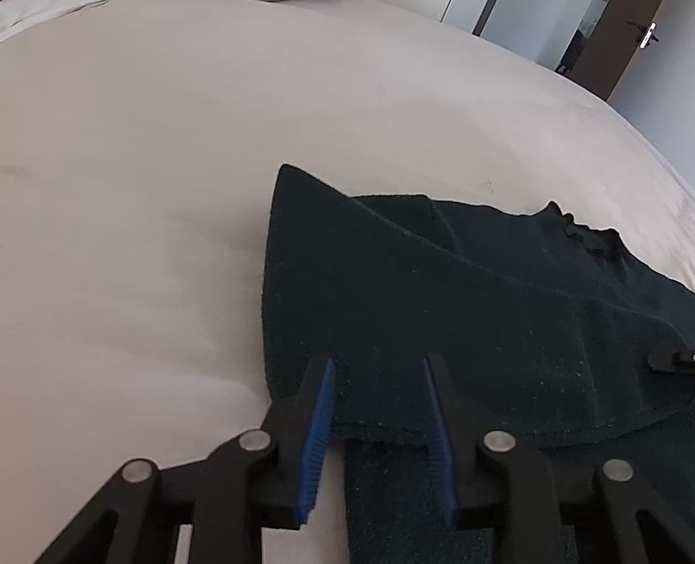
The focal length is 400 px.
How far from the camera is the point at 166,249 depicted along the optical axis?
0.624 feet

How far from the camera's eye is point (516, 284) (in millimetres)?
235

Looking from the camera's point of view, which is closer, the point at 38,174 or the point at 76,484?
the point at 76,484

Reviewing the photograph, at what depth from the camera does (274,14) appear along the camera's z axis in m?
0.58

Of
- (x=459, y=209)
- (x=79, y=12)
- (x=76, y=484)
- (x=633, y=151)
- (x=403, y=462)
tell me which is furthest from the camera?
(x=633, y=151)

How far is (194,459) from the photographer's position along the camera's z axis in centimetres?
13.1

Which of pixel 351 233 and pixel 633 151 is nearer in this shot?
pixel 351 233

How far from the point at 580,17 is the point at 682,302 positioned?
3686 millimetres

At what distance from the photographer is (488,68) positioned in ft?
2.44

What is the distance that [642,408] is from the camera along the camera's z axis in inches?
7.87

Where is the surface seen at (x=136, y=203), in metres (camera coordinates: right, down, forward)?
(-0.121, -0.043, 0.205)

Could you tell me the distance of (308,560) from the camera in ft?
0.39

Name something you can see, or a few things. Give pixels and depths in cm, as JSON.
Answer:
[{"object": "folded sleeve", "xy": [441, 325], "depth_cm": 20.2}]

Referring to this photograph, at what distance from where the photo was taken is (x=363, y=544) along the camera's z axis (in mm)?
124

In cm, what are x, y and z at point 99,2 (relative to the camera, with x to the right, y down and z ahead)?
(-44.4, -47.0, 46.8)

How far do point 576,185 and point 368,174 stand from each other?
1.004ft

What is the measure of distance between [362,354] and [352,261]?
0.05 m

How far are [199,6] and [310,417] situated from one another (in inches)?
27.38
